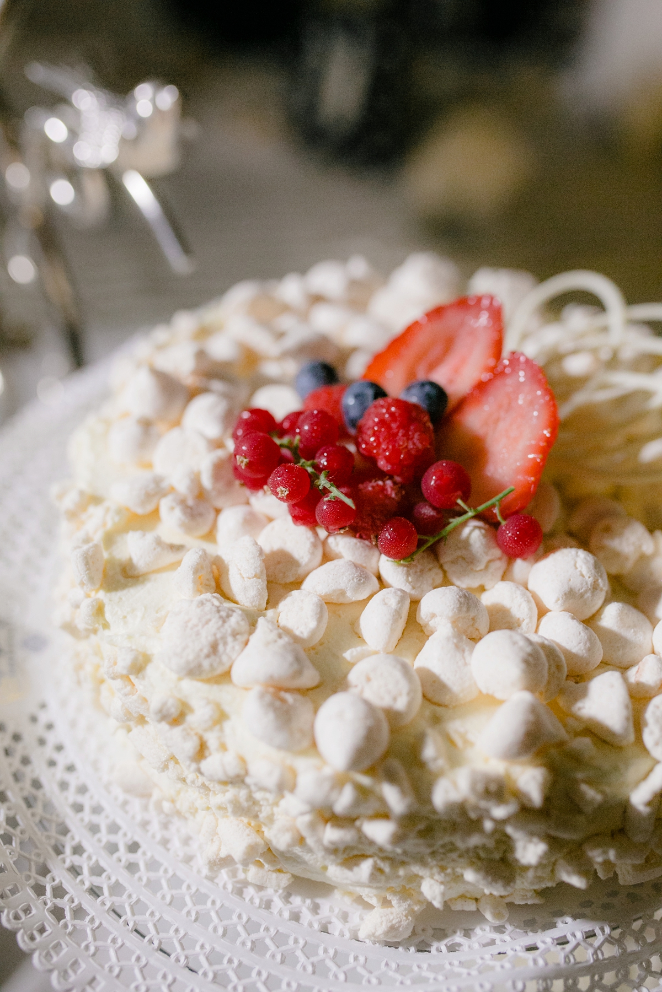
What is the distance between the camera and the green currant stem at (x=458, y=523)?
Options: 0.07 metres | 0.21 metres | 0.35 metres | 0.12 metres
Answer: 0.21 metres
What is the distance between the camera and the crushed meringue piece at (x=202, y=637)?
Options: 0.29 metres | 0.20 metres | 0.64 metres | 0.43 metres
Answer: 0.20 metres
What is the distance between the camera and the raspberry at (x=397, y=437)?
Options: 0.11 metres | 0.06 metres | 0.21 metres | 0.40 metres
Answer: 0.21 metres
